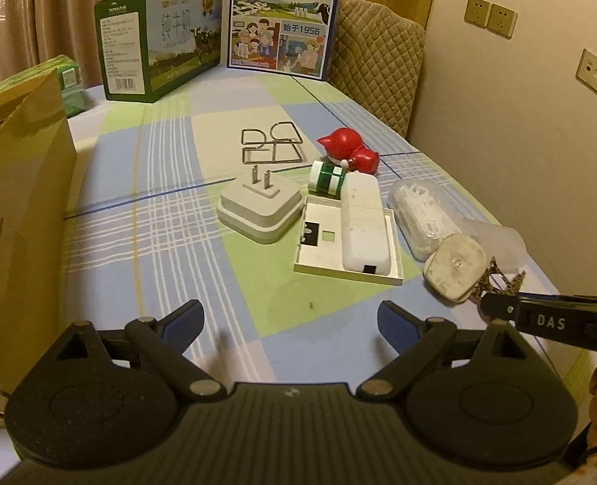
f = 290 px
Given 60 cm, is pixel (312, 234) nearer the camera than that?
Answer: yes
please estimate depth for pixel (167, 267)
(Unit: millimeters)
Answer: about 218 mm
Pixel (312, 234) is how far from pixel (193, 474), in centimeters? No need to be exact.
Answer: about 23 cm
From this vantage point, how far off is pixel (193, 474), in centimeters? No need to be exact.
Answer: about 4 cm
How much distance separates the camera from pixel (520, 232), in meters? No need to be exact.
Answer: about 0.67 m
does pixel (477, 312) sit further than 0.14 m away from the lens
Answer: yes
